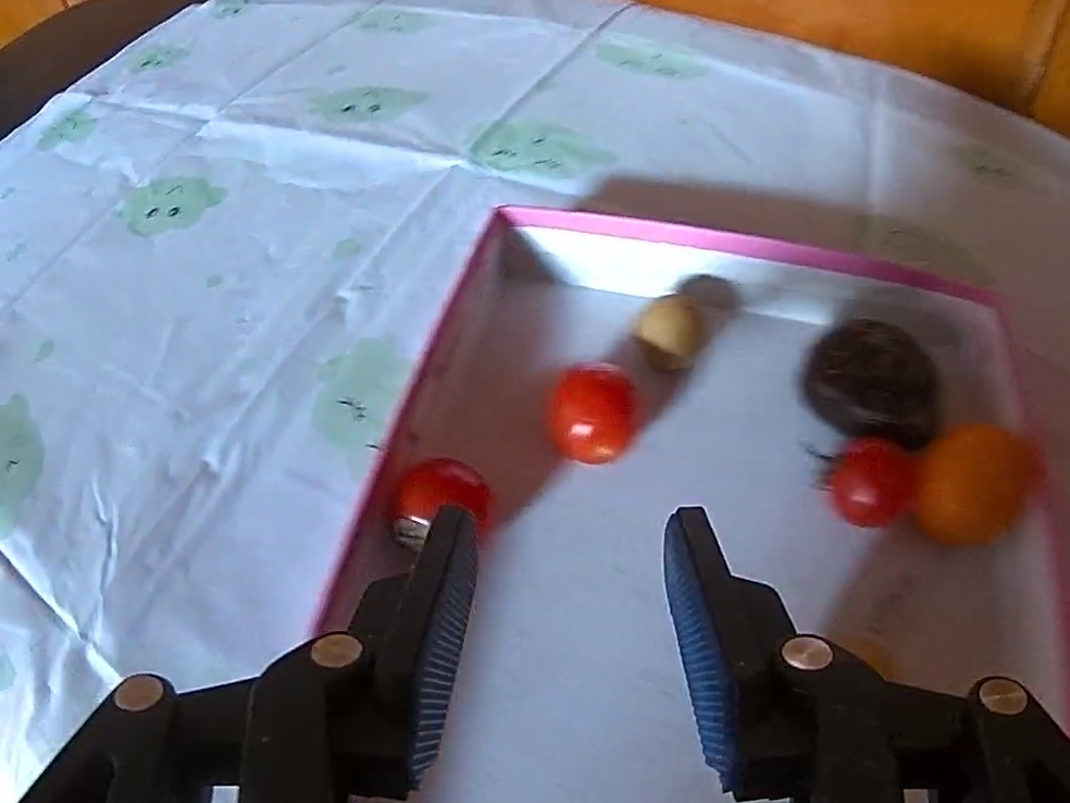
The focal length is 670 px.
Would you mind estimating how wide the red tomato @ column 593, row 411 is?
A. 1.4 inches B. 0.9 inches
B. 0.9 inches
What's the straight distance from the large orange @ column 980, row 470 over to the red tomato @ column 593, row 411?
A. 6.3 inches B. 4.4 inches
B. 4.4 inches
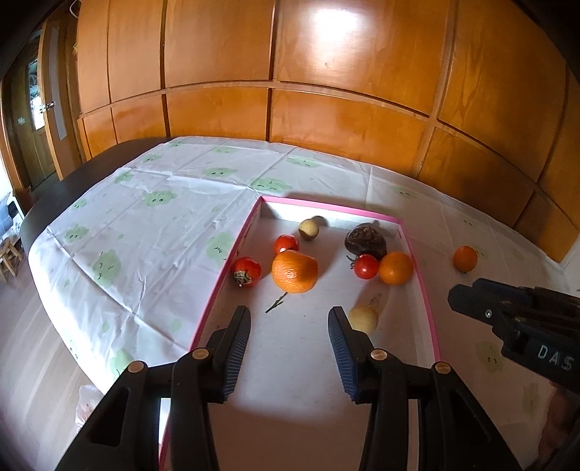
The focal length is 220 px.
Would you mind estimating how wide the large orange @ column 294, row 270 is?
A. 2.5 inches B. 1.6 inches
B. 1.6 inches
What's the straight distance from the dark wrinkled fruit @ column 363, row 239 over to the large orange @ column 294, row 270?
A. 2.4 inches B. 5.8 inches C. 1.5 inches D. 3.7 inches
D. 3.7 inches
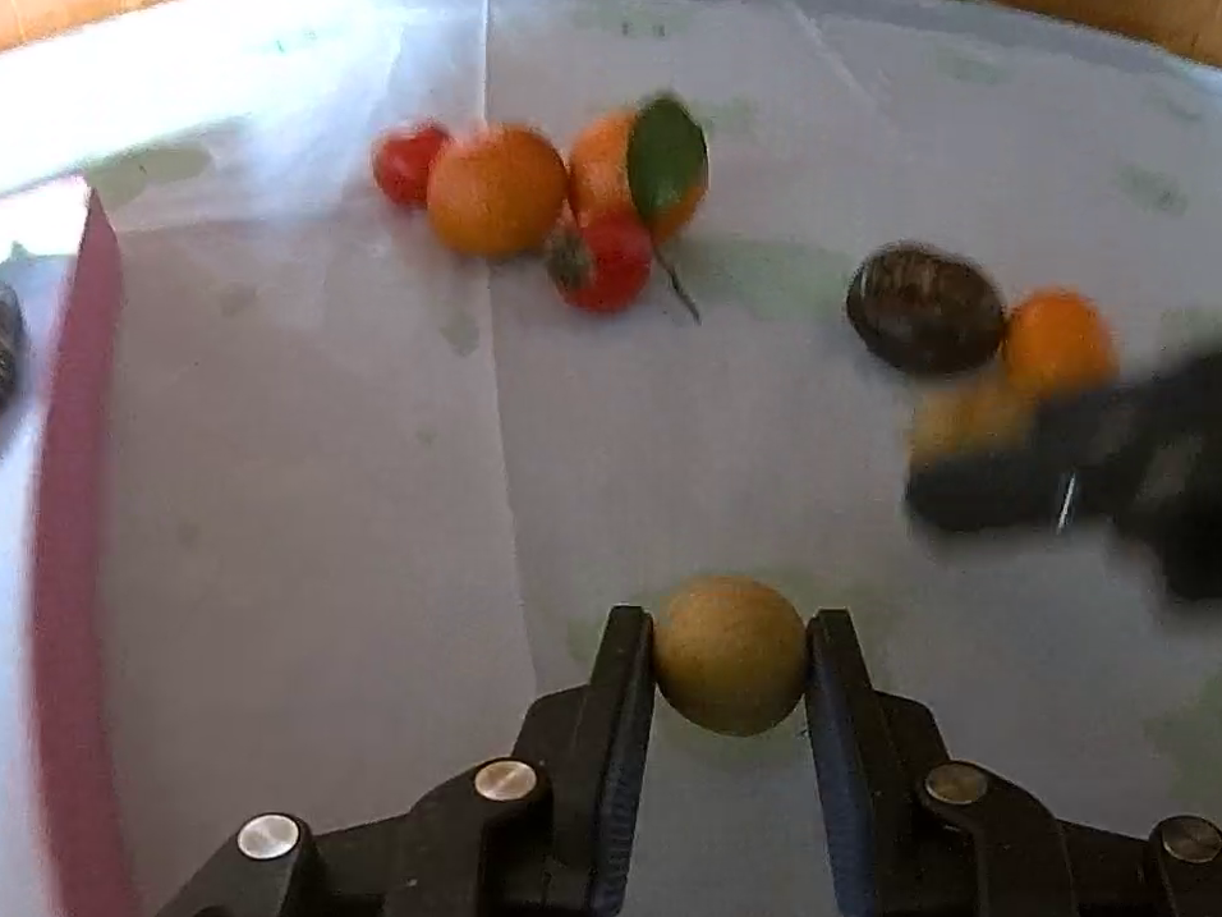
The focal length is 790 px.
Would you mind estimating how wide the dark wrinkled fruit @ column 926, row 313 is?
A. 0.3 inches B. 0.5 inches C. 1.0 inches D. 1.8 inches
D. 1.8 inches
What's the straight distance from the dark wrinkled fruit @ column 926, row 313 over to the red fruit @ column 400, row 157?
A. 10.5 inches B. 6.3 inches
B. 6.3 inches
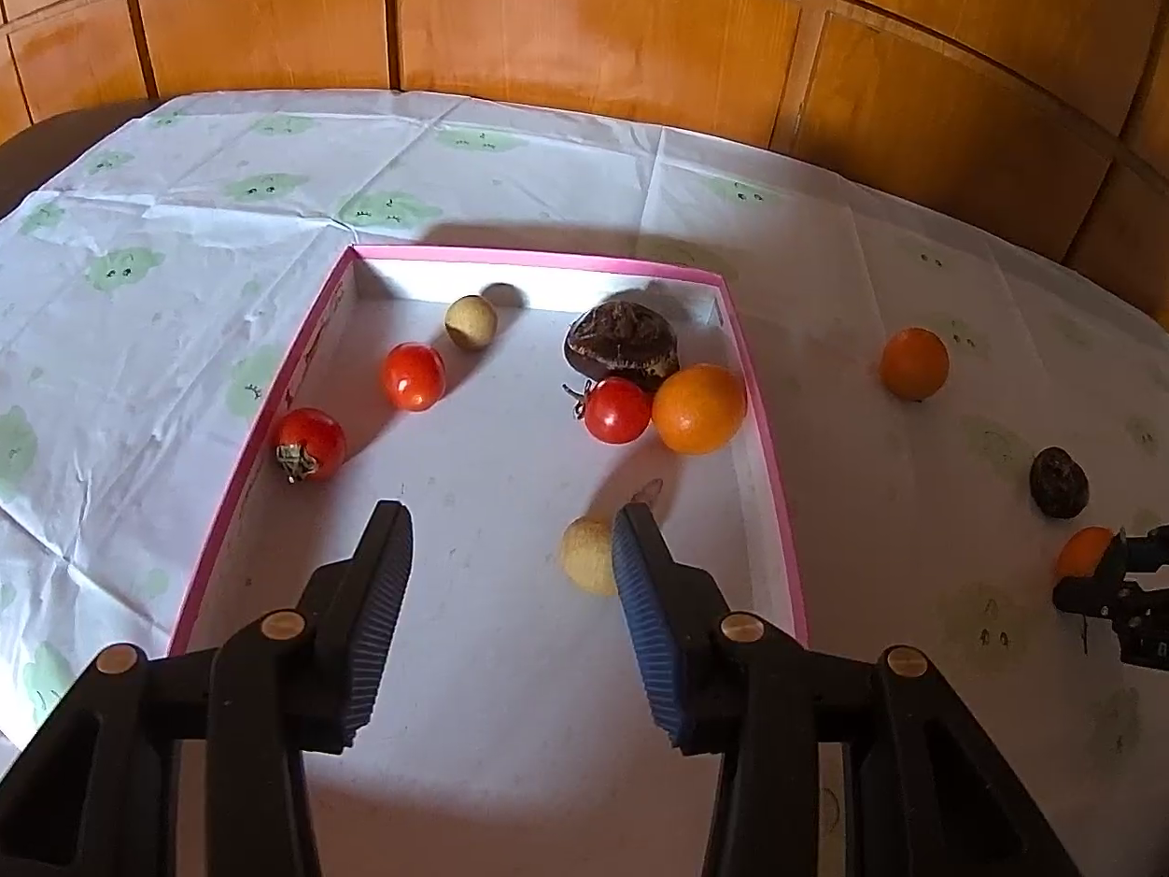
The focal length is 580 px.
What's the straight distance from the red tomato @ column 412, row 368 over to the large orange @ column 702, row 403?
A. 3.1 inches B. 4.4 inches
B. 4.4 inches
